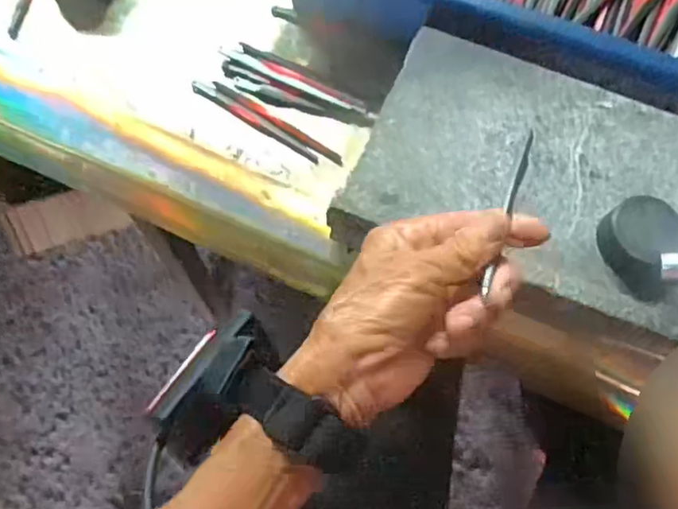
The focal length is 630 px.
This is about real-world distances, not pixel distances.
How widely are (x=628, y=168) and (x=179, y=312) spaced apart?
0.70 metres

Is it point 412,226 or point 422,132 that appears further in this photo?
point 422,132

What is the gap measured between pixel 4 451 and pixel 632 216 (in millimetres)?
857

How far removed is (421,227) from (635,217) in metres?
0.12

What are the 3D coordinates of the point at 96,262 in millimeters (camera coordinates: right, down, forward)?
(-358, 11, 917)

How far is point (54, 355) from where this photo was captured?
884 mm

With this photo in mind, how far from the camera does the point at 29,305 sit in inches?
35.03

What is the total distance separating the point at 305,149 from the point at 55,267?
620 mm

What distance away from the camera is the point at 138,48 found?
440 millimetres

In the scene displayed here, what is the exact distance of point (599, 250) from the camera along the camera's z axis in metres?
0.35

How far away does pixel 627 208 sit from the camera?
334 mm

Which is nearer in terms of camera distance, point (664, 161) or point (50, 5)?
point (664, 161)

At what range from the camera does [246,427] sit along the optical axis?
26.3cm

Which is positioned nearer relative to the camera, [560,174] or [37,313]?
[560,174]

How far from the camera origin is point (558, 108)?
0.37 meters

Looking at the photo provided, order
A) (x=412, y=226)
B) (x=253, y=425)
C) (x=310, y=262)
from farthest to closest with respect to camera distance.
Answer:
(x=310, y=262) > (x=412, y=226) > (x=253, y=425)

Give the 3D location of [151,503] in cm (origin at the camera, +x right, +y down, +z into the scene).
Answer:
(-7.7, 10.2, 25.5)

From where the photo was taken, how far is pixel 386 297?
271 mm

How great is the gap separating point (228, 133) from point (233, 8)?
0.10 metres

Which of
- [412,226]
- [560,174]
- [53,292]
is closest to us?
[412,226]

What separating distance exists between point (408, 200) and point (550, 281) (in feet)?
0.29

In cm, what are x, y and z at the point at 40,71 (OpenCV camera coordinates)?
(-20.7, -12.7, 43.1)

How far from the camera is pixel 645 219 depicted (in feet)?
1.10
